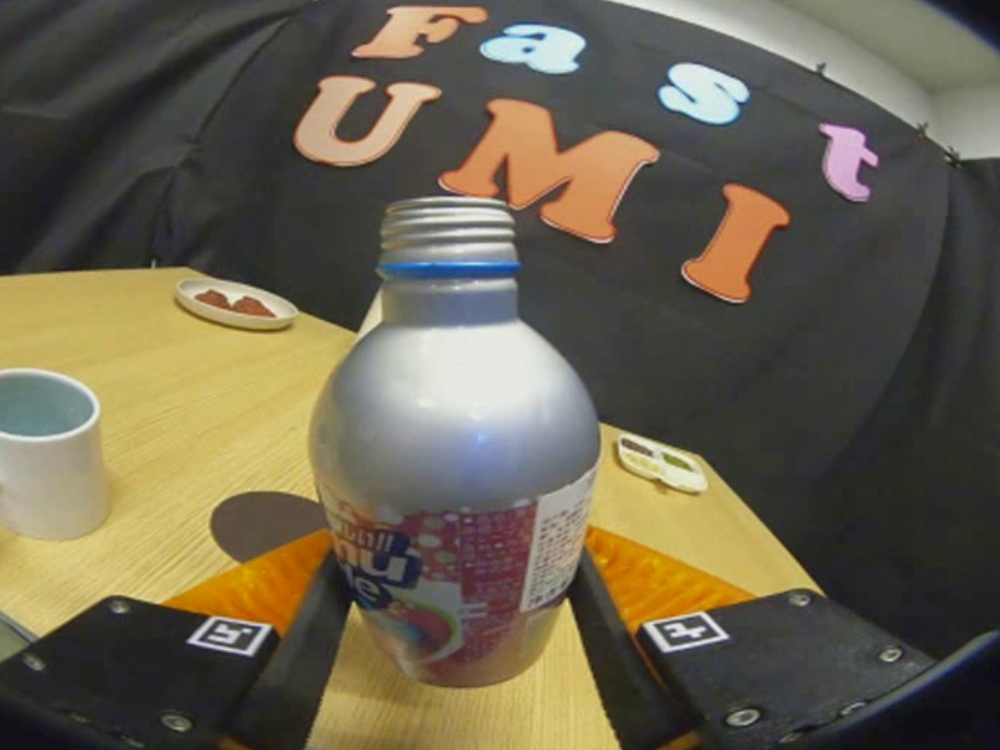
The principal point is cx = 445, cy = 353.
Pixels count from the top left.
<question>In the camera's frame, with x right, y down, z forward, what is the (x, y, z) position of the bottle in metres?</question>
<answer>(0.002, 0.018, 0.088)</answer>
